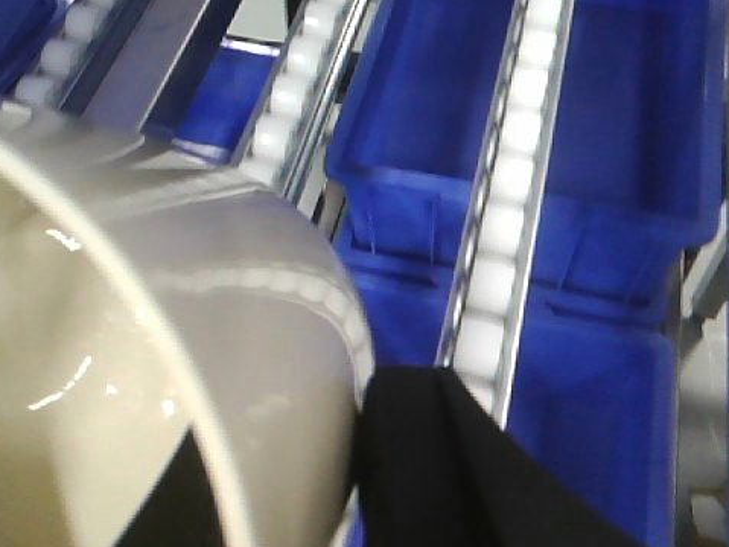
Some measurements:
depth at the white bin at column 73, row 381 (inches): 5.9
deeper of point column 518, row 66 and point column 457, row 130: point column 457, row 130
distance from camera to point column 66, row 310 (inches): 5.9
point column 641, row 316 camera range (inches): 30.3
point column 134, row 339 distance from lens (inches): 6.1
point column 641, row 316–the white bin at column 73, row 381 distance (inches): 27.6
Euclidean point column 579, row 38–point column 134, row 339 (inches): 35.3
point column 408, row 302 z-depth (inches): 32.3
